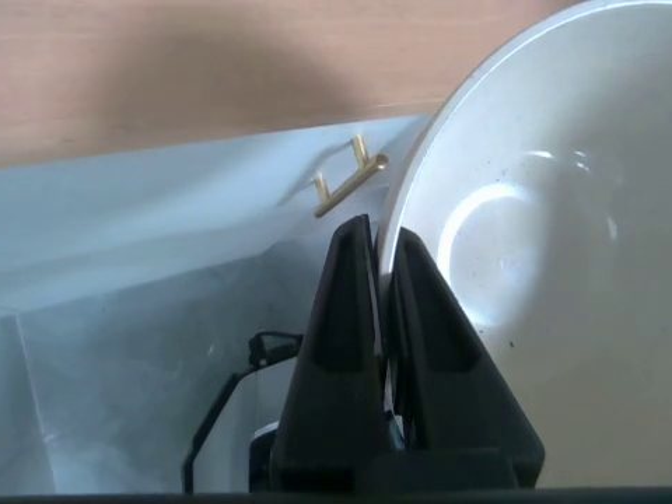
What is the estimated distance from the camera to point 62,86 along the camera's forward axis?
0.157 metres

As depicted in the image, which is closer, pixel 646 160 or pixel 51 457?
pixel 646 160

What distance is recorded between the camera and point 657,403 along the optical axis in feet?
0.499

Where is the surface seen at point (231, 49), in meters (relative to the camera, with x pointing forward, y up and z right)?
(0.183, 0.081, -0.041)

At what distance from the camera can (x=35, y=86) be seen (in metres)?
0.154

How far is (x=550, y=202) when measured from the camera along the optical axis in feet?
0.541

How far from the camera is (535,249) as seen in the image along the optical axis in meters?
0.168

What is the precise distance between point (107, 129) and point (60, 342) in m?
0.774

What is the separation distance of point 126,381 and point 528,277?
832 mm

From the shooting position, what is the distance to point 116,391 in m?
0.823

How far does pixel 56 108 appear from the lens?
0.155 m

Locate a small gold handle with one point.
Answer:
[350, 186]

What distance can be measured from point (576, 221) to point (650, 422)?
0.238 ft

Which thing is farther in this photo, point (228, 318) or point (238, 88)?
point (228, 318)

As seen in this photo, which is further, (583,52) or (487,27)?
(487,27)

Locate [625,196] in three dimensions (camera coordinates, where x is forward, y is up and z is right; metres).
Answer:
(0.160, 0.020, 0.103)

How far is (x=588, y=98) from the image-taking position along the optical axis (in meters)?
0.142

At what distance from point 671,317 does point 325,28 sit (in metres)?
0.179
